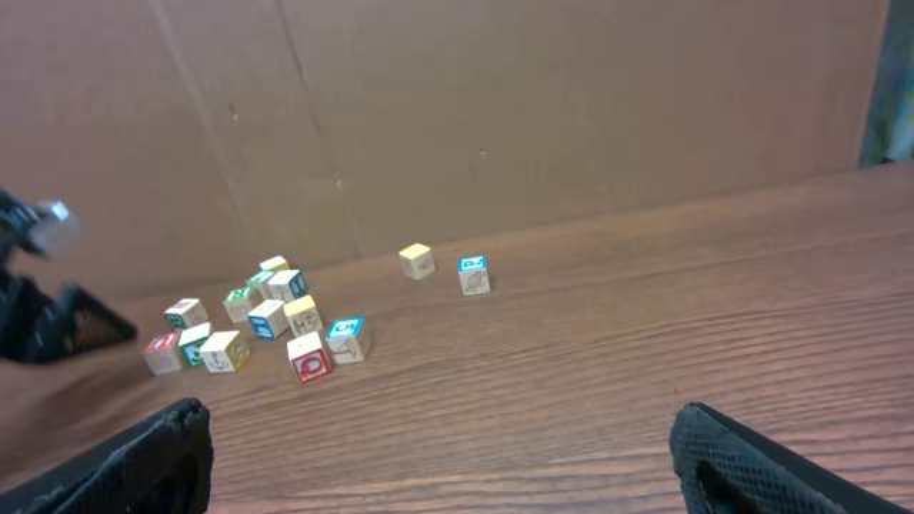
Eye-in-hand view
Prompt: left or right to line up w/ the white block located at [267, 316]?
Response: left

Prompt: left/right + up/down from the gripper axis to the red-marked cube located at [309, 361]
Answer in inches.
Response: 5.1 inches to the left, 7.4 inches down

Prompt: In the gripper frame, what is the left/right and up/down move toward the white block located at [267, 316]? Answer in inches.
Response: 7.7 inches to the left, 7.4 inches down

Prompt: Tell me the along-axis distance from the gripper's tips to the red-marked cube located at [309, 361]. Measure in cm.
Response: roughly 26.3 centimeters

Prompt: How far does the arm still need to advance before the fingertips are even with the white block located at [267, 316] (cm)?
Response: roughly 34.1 centimeters

